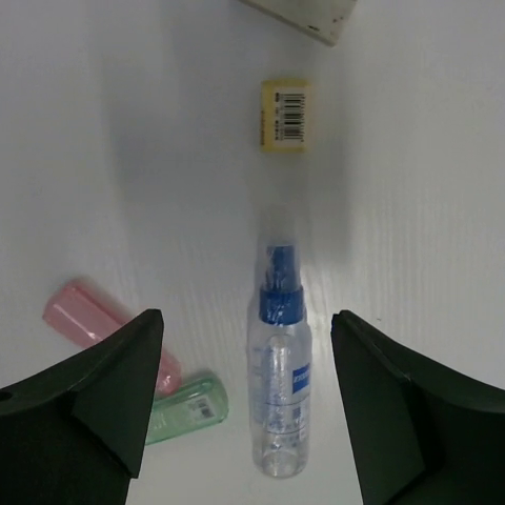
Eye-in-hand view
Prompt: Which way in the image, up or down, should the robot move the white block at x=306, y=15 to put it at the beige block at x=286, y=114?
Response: down

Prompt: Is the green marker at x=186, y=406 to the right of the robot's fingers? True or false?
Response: false

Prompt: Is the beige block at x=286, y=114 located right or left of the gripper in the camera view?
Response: right

